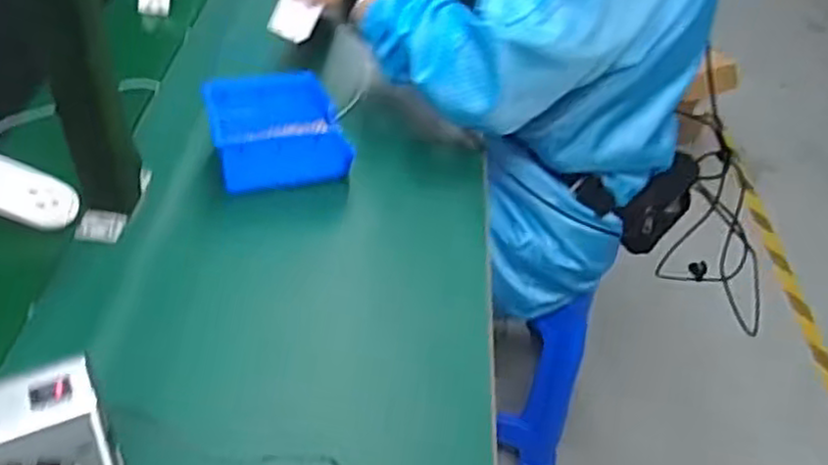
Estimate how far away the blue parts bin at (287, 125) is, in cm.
72.9
